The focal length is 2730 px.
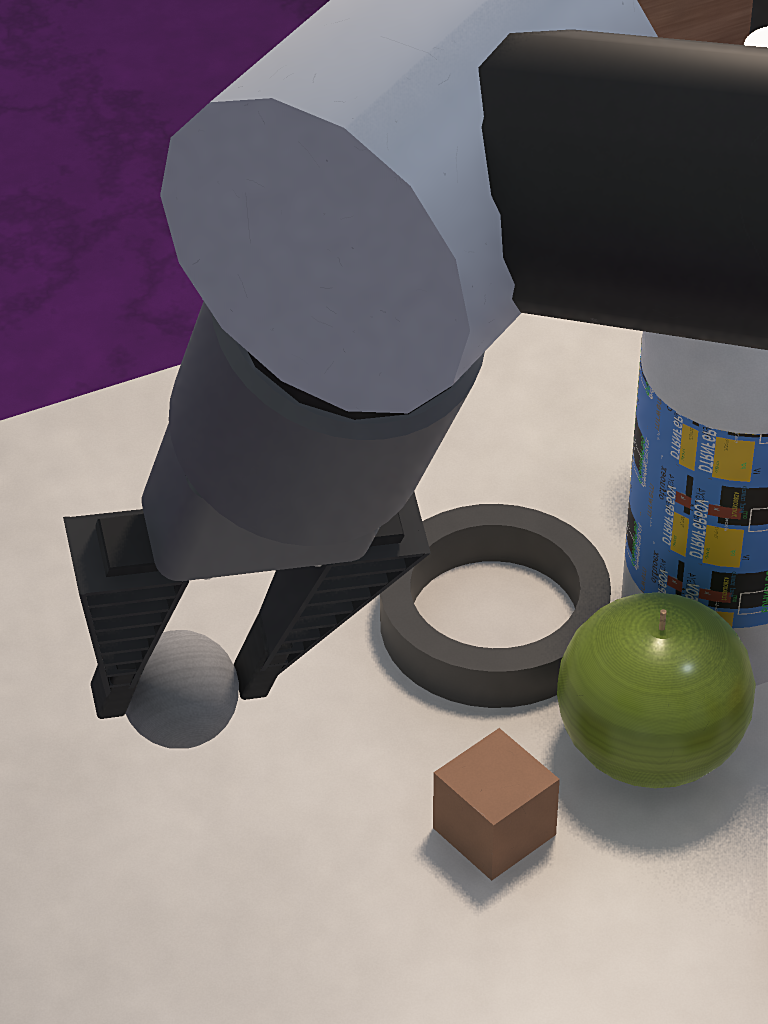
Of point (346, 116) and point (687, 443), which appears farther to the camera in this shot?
point (687, 443)

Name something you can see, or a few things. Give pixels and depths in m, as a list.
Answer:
- block (495, 803): 1.113 m

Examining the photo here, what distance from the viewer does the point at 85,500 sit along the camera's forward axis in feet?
4.24

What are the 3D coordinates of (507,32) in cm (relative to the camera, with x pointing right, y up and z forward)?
(2.8, 10.7, 60.7)

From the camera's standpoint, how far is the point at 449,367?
0.60 metres

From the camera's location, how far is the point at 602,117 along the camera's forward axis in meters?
0.58

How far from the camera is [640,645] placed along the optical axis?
3.680 ft

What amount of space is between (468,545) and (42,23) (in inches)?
65.24

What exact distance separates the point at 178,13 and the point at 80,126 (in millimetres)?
208

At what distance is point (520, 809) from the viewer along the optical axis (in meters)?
1.11

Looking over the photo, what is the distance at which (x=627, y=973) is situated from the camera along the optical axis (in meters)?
1.10

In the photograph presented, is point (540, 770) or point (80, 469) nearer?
point (540, 770)

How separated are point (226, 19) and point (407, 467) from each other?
2135 millimetres

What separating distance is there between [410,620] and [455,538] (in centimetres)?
5.9

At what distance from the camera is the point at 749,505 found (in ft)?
3.69

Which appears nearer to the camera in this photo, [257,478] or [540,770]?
[257,478]

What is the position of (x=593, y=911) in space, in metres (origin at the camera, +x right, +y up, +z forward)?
(0.086, -0.164, 1.119)

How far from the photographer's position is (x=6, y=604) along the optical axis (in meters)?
1.24
